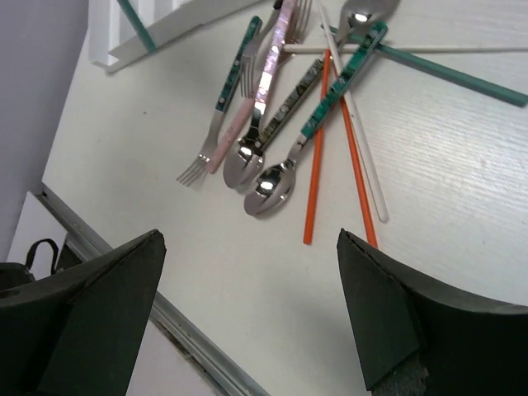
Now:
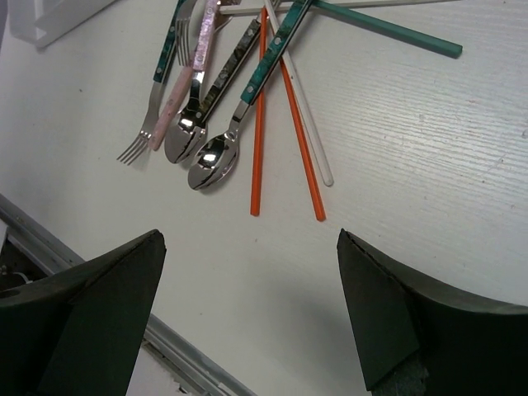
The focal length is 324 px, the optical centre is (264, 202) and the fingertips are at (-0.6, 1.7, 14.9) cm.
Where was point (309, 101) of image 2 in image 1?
[368, 139]
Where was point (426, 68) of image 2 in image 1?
[490, 114]
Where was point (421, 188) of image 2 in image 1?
[480, 232]
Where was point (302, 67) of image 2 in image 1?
[362, 106]
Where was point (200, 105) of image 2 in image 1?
[259, 135]
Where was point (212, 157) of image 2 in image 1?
[269, 185]
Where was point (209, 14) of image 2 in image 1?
[273, 51]
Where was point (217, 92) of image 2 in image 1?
[277, 124]
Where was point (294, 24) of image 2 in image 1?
[358, 65]
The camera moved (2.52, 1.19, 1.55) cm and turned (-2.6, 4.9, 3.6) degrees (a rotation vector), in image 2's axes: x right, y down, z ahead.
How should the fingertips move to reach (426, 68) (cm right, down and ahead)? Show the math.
Match in image 1: (490, 114)
Lens distortion: small
With the camera's turn undone = (490, 114) rotated by (2.6, -4.9, -3.6) degrees = (448, 90)
Shift in x = 448 - 426 = 22 px
Pixels from centre = 448 - 264 = 184 px
Depth = (focal length * move right - pixels from centre * move ahead) / shift = (324 * 2.52 - 184 * 1.55) / 22 = (816.48 - 285.2) / 22 = 531.28 / 22 = 24.1 cm
Right of the camera: about 12.2 cm
Down from the camera: about -10.2 cm
Offset = (right, down, depth) - fingertips = (12.2, -10.2, 24.1) - (-0.6, 1.7, 14.9) = (12.8, -11.9, 9.2) cm
Is that point where the fingertips would close? no
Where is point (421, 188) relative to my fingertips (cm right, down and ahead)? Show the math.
Match in image 1: (480, 232)
Lens distortion: small
With the camera's turn undone = (480, 232) rotated by (2.6, -4.9, -3.6) degrees = (443, 204)
Shift in x = 443 - 421 = 22 px
Pixels from centre = 443 - 264 = 179 px
Depth = (focal length * move right - pixels from centre * move ahead) / shift = (324 * 2.52 - 179 * 1.55) / 22 = (816.48 - 277.45) / 22 = 539.03 / 22 = 24.5 cm
Right of the camera = (x - centre x) * depth / focal length = (421 - 264) * 24.5 / 324 = 11.9 cm
Down from the camera = (y - centre y) * depth / focal length = (188 - 202) * 24.5 / 324 = -1.1 cm
Offset = (right, down, depth) - fingertips = (11.9, -1.1, 24.5) - (-0.6, 1.7, 14.9) = (12.5, -2.8, 9.6) cm
Is that point where the fingertips would close? no
